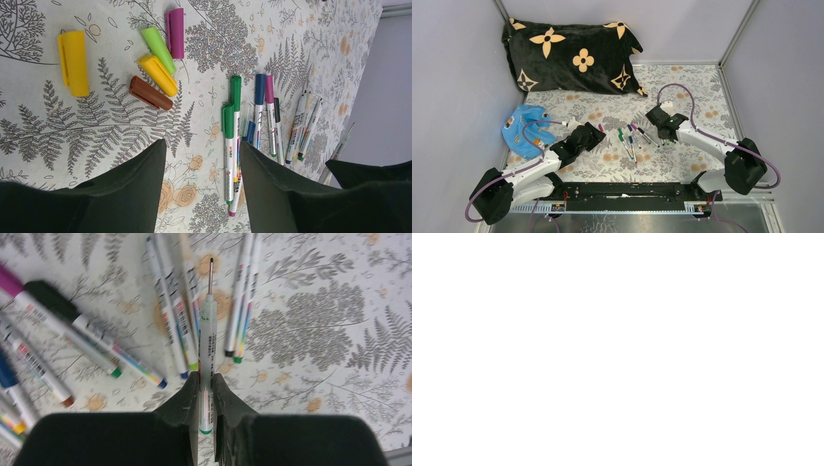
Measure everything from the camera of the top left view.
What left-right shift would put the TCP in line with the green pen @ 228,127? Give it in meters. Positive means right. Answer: 0.027
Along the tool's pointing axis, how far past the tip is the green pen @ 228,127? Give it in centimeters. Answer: 7.1
